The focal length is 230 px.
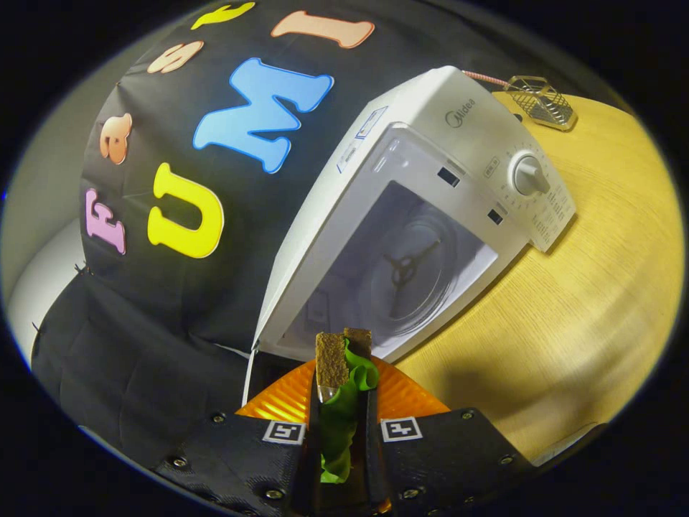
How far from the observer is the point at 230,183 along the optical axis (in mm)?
586

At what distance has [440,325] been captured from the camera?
298mm

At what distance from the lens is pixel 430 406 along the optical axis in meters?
0.076

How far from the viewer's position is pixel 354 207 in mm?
183

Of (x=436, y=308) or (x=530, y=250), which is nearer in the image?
(x=530, y=250)

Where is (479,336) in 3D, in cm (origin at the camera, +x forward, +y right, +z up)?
(24.7, 17.2, -11.1)

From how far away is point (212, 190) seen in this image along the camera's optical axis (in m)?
0.593

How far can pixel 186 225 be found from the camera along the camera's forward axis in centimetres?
64.6

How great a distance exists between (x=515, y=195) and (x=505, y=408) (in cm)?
25.3

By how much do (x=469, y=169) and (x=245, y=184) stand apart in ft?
1.983

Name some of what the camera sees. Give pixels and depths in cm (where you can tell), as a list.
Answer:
- round knob (529,176): 13.4 cm
- wooden table (595,287)
- orange ribbed plate (412,398): 8.4 cm
- green lettuce leaf (340,420): 8.0 cm
- small wire basket (541,100)
- toy sandwich (336,359): 11.1 cm

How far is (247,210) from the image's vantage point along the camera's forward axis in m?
0.635

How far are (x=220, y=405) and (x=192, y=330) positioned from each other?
423 mm

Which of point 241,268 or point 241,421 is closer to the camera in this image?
point 241,421

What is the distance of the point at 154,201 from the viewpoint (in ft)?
1.930

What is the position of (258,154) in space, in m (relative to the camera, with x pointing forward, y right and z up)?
(0.543, -0.228, 0.324)

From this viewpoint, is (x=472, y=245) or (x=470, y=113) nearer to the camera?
(x=470, y=113)

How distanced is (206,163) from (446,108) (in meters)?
0.667
